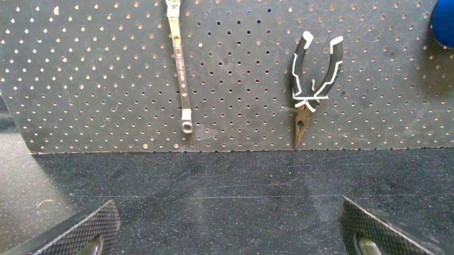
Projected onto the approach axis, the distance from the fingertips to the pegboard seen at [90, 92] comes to 24.6 cm.
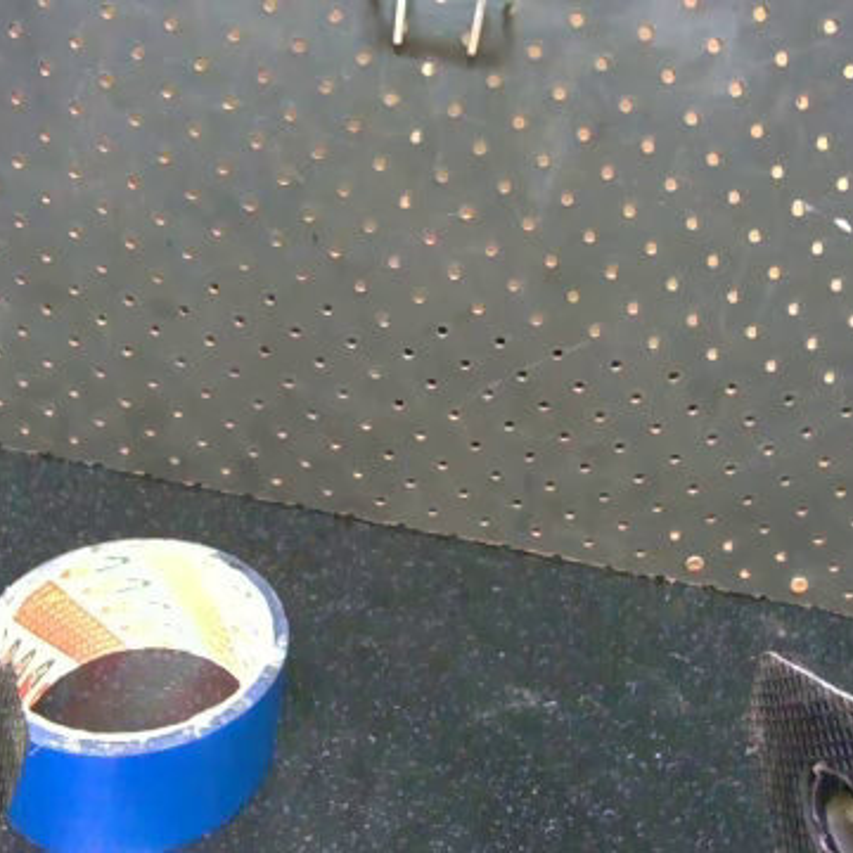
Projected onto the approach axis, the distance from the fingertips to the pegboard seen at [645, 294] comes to 24.2 cm.
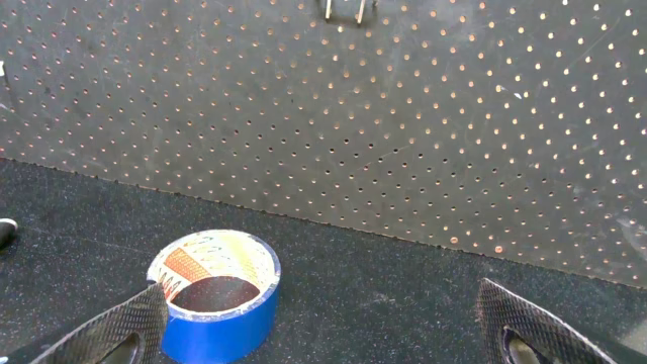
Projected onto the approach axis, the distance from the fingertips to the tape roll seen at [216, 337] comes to 6.7 cm.
